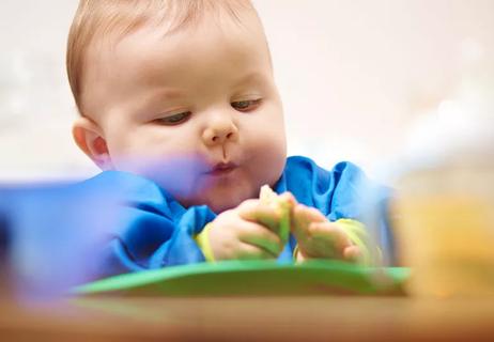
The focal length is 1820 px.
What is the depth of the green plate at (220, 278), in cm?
76.9
